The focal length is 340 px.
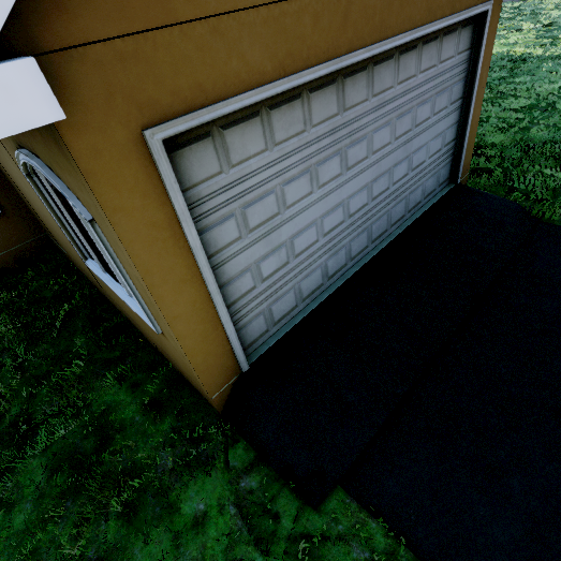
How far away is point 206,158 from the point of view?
8.78 feet

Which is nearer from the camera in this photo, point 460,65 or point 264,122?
point 264,122

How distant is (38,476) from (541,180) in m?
8.65

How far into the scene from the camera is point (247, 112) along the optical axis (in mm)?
2770

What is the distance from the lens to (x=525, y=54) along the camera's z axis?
13.7 meters

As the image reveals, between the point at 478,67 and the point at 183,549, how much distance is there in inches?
271

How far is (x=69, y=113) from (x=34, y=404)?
160 inches

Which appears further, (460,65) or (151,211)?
(460,65)

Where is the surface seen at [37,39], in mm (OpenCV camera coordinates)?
(-1154, -1146, 1718)

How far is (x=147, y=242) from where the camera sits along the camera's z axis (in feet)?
8.13

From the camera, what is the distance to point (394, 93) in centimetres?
401

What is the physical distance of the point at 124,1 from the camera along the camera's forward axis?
189 centimetres

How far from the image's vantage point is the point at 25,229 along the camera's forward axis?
7.10 metres

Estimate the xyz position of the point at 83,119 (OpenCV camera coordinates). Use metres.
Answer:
(-1.08, -0.88, 1.96)

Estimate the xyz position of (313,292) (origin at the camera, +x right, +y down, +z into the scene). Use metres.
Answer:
(0.44, 0.16, 4.40)

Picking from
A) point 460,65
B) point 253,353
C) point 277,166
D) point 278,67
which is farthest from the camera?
point 460,65

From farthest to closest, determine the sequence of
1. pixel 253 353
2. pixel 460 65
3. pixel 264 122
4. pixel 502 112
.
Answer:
pixel 502 112 > pixel 460 65 > pixel 253 353 > pixel 264 122

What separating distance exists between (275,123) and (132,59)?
1266 mm

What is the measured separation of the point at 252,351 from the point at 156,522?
1827 mm

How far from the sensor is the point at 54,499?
338 centimetres

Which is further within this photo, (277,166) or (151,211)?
(277,166)

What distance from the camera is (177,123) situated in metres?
2.29

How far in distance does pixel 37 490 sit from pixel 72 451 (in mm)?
434
